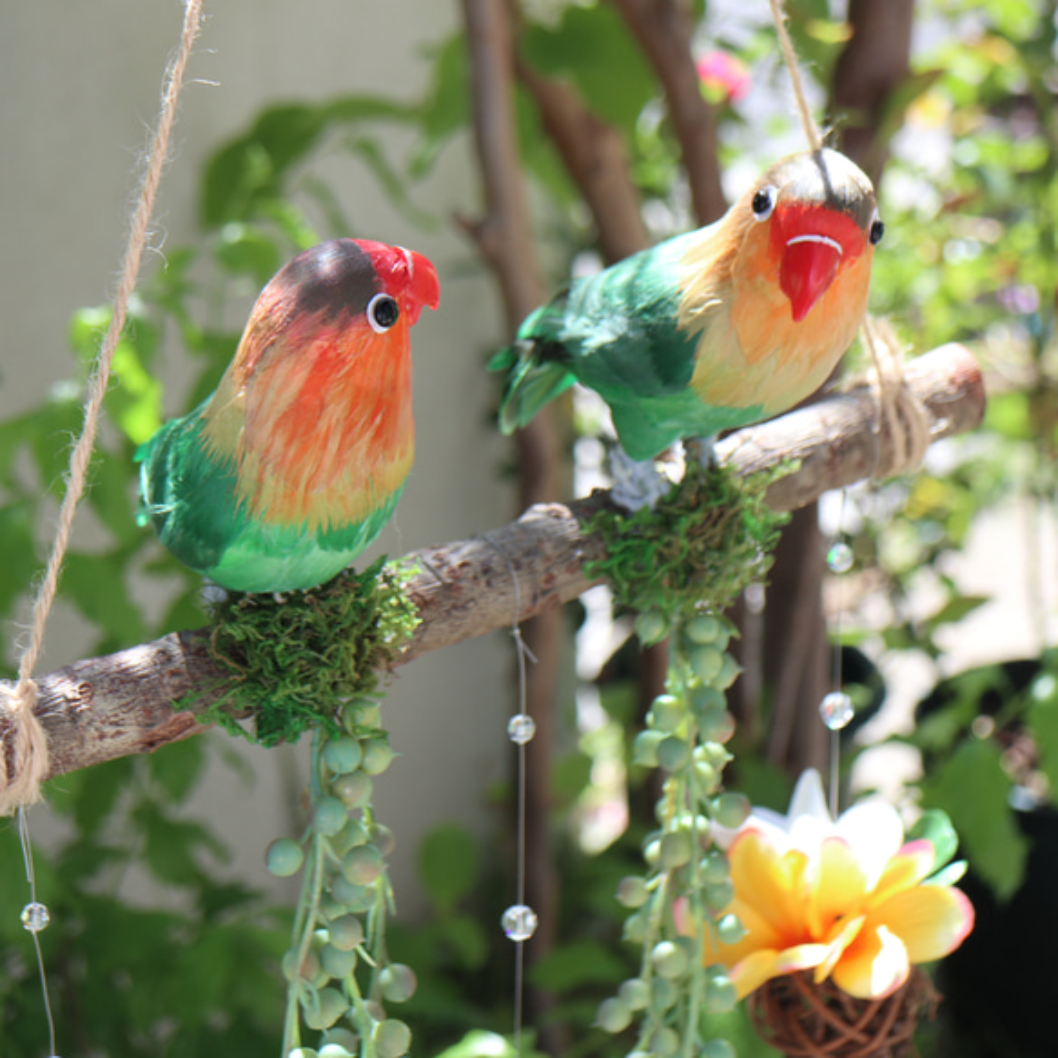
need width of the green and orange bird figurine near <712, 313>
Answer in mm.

About 50mm

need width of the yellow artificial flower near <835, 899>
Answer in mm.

About 67mm

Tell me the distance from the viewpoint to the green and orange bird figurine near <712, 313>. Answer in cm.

About 43cm

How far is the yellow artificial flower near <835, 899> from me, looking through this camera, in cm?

About 48cm

